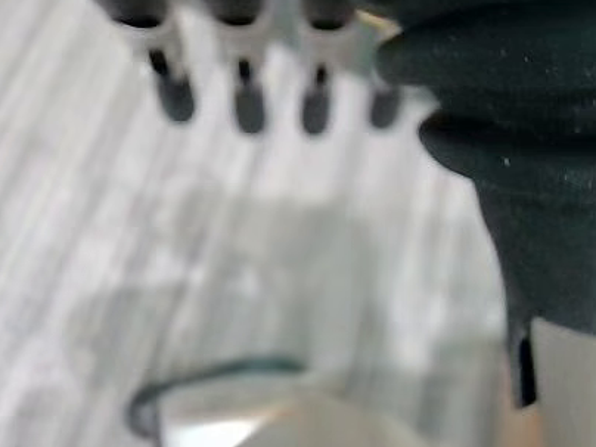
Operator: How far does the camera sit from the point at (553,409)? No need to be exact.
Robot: 10 centimetres
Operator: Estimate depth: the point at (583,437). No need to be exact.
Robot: 10 centimetres
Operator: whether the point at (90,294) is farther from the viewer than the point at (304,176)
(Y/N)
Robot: N
